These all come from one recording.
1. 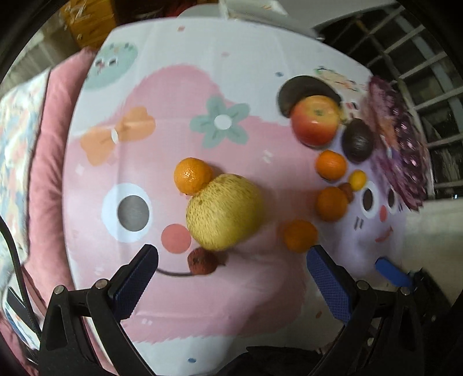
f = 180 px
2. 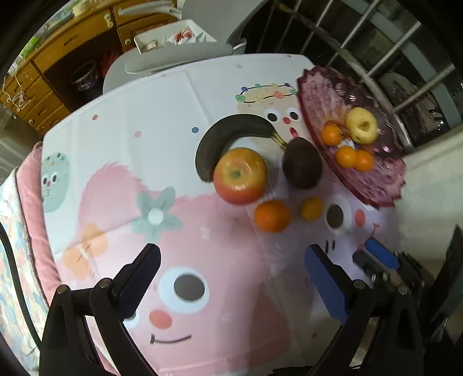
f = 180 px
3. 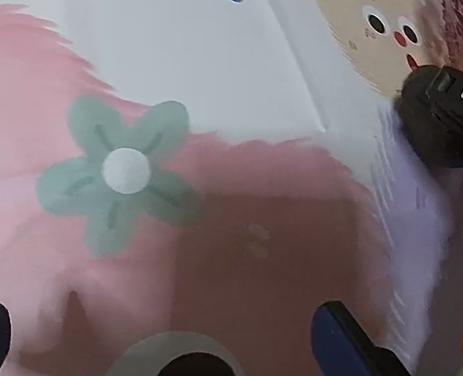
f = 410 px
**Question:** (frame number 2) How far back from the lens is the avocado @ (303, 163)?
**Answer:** 206 millimeters

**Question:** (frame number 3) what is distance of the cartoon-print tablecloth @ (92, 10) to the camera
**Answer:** 187 millimeters

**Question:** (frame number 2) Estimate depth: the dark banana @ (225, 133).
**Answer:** 223 millimeters

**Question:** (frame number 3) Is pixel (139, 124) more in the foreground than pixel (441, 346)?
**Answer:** Yes

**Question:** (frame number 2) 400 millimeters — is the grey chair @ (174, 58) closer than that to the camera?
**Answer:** Yes

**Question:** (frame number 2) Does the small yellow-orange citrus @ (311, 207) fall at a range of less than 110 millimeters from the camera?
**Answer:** No

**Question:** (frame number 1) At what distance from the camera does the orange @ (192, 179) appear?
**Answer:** 159 millimeters

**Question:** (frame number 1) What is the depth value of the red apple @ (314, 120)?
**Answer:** 175 millimeters

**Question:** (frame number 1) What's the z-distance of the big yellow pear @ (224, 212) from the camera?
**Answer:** 134 millimeters

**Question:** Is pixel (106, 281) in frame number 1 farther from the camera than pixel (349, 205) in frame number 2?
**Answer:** No

